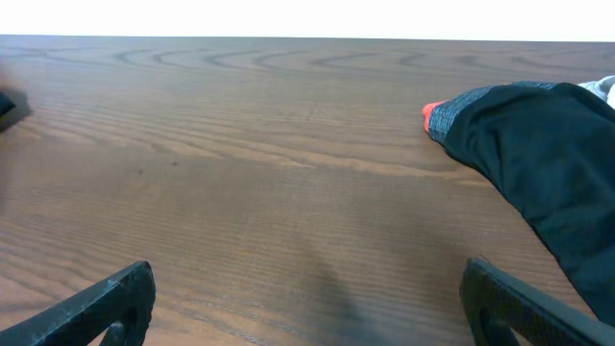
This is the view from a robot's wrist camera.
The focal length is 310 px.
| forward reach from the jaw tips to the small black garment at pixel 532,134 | 20 centimeters |
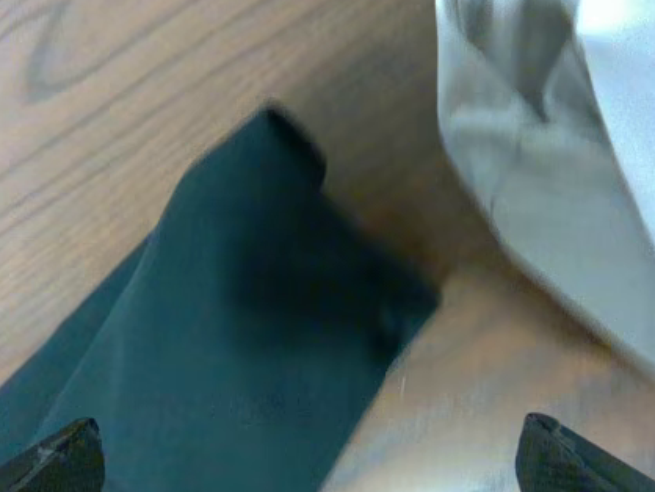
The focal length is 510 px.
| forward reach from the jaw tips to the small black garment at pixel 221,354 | 8 centimeters |
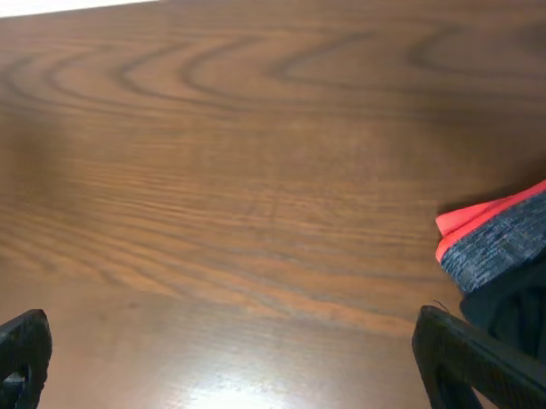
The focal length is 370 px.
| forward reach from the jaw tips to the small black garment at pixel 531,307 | 13 centimeters |
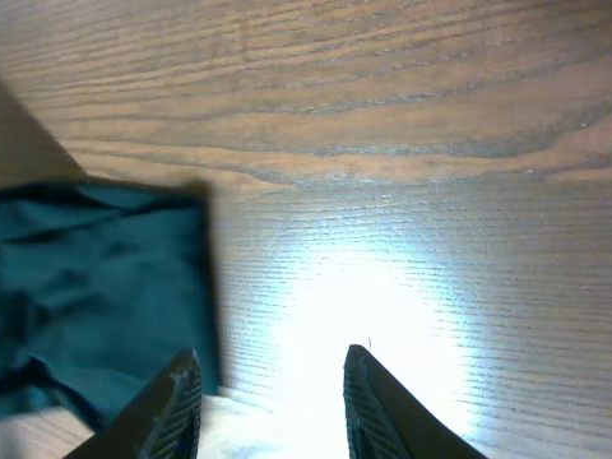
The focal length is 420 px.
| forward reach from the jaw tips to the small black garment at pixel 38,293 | 26 centimeters |
